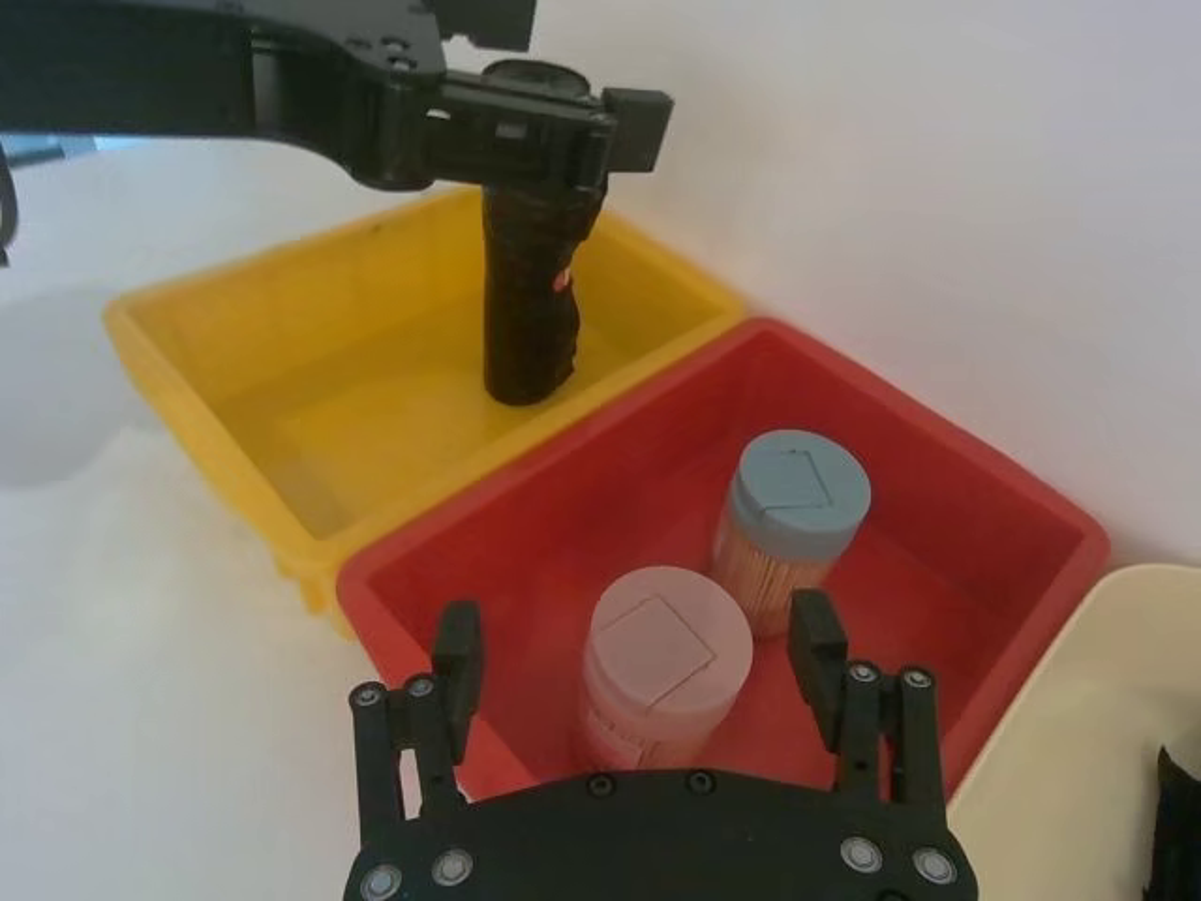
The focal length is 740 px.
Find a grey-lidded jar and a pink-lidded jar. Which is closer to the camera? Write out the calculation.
Grey-lidded jar: at (798, 502), depth ≈ 28.8 cm
Pink-lidded jar: at (635, 657), depth ≈ 24.2 cm
Depths: 24.2 < 28.8
Answer: pink-lidded jar
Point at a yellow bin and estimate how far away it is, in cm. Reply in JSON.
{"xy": [310, 366], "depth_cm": 43.7}
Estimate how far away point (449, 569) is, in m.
0.306
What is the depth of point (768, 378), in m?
0.390
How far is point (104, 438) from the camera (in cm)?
38.4
